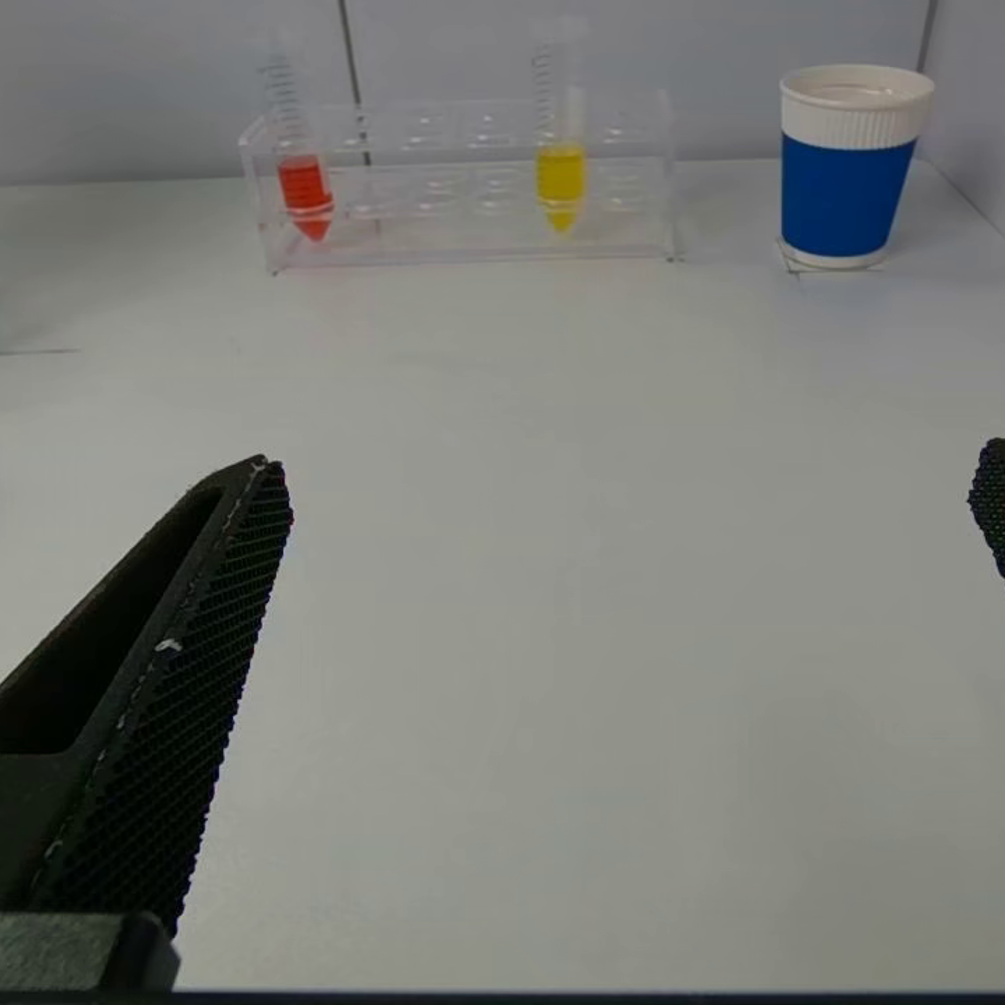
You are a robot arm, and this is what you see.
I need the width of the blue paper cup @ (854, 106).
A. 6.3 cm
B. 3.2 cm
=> A. 6.3 cm
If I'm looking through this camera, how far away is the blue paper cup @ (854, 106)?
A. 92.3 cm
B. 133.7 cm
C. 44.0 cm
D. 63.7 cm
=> C. 44.0 cm
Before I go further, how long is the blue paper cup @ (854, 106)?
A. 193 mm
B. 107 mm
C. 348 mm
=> B. 107 mm
